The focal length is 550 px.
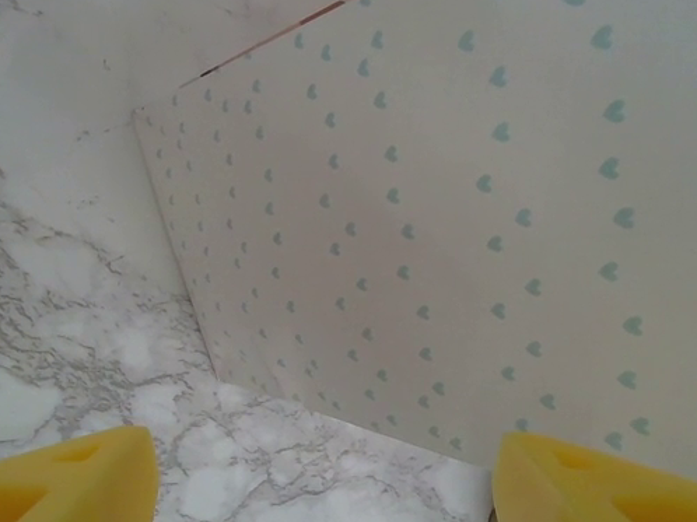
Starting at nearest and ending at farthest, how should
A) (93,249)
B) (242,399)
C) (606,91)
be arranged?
(606,91), (93,249), (242,399)

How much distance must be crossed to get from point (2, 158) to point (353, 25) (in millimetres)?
125

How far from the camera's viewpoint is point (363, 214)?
137 millimetres

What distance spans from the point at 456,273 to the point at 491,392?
0.028 meters

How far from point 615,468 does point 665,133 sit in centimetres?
5.0

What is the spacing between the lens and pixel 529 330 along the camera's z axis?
112 mm

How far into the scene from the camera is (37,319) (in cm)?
17.6

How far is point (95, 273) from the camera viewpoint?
0.624ft

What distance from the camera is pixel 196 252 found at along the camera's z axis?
19.9 centimetres

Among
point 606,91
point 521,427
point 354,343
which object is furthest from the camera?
point 354,343

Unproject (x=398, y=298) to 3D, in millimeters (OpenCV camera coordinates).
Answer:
(12, 10, 137)

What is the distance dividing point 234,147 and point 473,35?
0.082 meters

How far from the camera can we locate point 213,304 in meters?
0.201

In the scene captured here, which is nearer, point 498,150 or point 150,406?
point 498,150

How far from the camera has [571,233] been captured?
0.101 meters

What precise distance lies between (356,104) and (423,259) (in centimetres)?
3.9

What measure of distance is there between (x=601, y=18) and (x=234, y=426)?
19.8cm

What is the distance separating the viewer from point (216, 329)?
208 millimetres

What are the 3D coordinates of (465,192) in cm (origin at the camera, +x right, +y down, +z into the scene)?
(2.4, -1.4, 11.5)

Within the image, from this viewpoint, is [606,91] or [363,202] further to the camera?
[363,202]

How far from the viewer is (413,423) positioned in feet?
0.472

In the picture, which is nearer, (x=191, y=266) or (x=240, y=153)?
(x=240, y=153)

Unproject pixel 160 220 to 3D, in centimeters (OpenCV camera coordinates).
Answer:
(-7.3, -1.6, 20.8)
